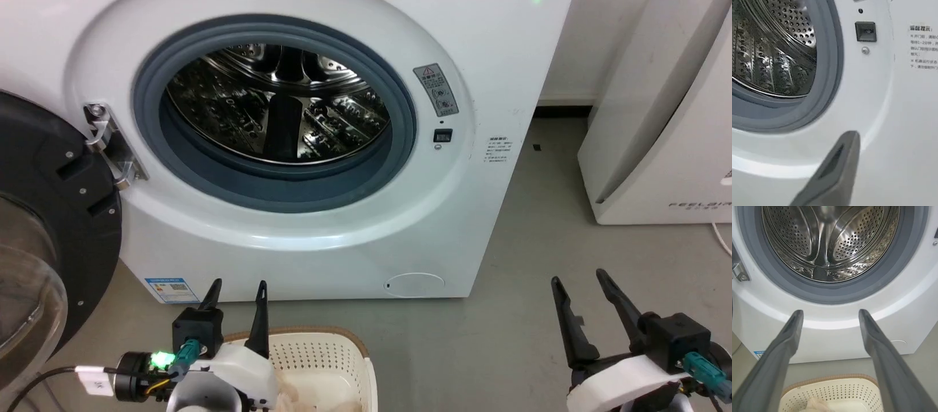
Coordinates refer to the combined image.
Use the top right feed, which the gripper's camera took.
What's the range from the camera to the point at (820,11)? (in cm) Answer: Depth: 33.8 cm.
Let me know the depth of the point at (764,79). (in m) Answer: About 0.763 m from the camera.
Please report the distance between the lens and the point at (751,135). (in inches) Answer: About 20.4 in from the camera.
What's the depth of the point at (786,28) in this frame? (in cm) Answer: It's 76.3 cm away.
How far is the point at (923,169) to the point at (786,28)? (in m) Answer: My estimate is 0.520 m.
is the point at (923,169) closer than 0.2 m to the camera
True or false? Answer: false
